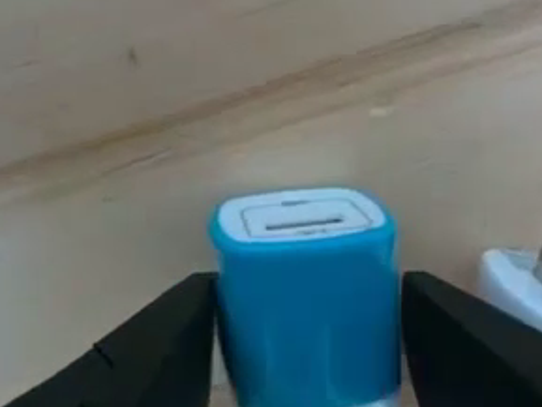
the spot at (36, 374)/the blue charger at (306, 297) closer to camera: The blue charger at (306, 297)
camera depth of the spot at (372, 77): 10 cm
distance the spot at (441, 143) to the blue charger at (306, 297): 4 cm
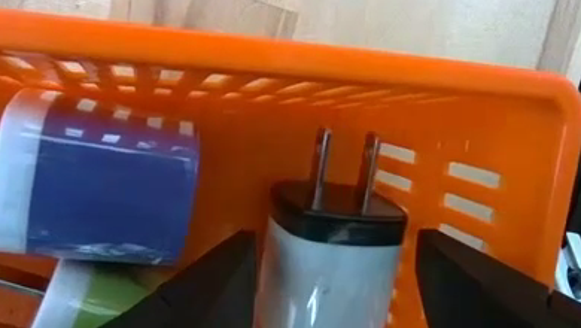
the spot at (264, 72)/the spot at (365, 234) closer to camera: The spot at (264, 72)
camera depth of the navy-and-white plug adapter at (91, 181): 8 cm
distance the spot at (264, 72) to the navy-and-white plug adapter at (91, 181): 4 cm
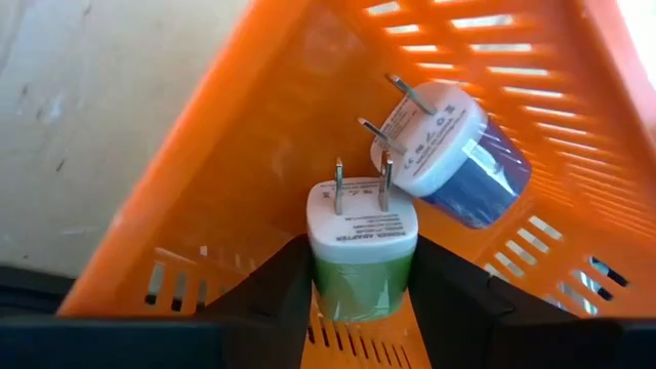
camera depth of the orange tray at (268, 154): 10 cm
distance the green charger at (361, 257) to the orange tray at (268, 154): 4 cm
